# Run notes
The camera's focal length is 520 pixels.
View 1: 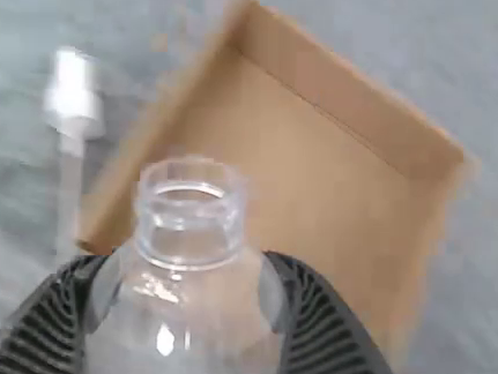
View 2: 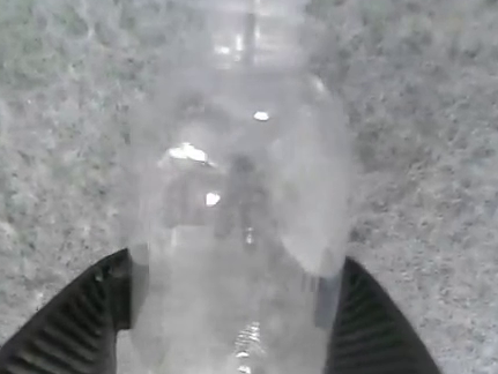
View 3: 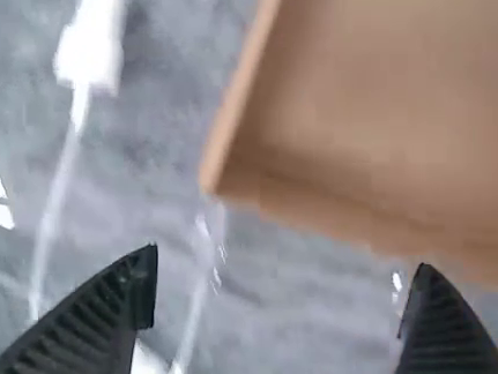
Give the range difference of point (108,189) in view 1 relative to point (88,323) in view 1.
By about 165 millimetres.
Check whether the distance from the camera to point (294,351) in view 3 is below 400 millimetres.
yes
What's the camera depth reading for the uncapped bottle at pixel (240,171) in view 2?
The camera is 121 millimetres from the uncapped bottle at pixel (240,171) in view 2.
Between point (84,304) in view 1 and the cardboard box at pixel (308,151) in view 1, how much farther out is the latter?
My estimate is 261 millimetres.
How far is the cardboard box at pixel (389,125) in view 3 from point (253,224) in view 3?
About 74 millimetres.
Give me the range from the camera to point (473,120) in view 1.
The depth is 420 millimetres.
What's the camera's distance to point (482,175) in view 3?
240 millimetres or so.
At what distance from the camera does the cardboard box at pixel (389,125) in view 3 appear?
232 millimetres, roughly.
